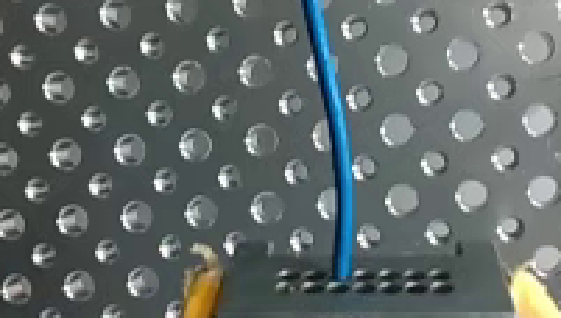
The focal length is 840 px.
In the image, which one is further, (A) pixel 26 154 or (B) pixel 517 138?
(A) pixel 26 154

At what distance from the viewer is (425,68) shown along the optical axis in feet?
0.775

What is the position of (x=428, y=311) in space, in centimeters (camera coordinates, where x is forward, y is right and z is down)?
(11.2, 2.0, 2.1)

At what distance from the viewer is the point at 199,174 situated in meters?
0.252

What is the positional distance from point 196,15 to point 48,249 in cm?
8.5

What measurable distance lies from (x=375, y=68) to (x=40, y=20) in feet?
0.332

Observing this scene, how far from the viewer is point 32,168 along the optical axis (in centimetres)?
26.2

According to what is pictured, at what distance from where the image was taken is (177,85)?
25.2cm

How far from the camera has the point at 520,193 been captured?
233 mm

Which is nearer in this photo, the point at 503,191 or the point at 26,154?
the point at 503,191

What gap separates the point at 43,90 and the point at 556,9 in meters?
0.152

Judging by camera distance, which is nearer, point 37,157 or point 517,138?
point 517,138

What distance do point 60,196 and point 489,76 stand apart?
13.3 cm

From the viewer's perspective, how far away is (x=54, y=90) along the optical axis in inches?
10.23

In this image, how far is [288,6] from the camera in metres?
0.243

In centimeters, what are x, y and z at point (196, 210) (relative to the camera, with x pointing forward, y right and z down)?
(25.4, -2.5, 1.6)

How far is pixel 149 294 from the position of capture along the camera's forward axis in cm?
25.7

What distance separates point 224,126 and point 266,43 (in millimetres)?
27

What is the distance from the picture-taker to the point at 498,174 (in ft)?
0.767

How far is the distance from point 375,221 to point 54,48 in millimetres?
109

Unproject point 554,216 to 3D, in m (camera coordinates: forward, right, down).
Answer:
(0.231, 0.077, 0.016)
